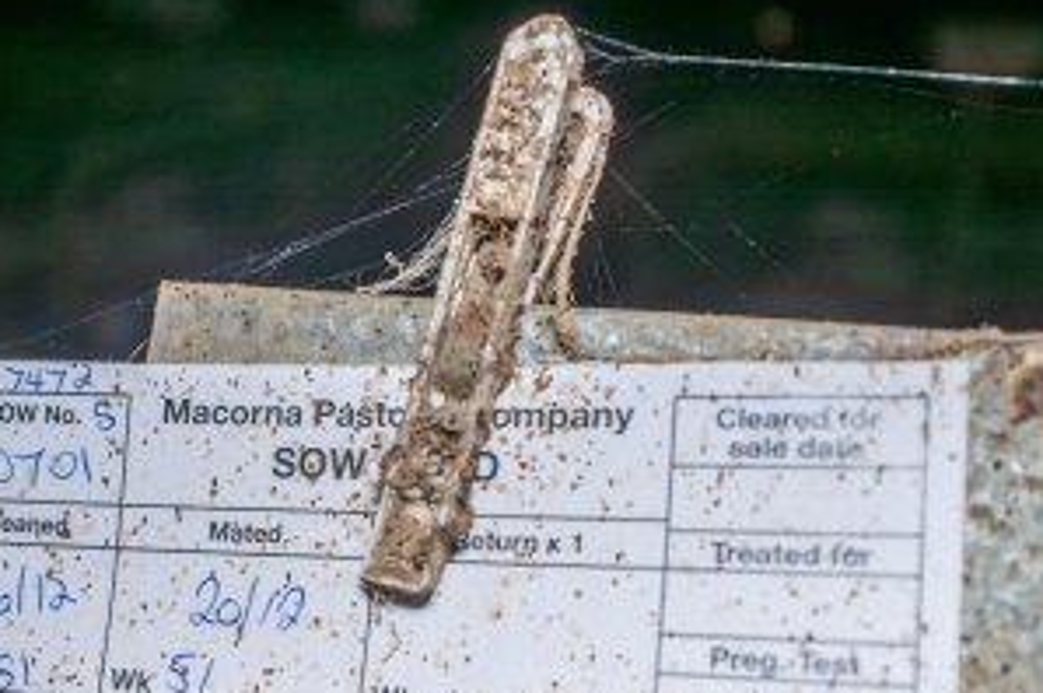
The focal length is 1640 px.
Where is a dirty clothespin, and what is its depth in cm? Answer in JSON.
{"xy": [491, 292], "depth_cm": 20.7}
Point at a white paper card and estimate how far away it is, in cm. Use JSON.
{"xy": [533, 624], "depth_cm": 20.4}
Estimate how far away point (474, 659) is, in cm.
20.5
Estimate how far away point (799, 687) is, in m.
0.197
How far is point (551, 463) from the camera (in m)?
0.205
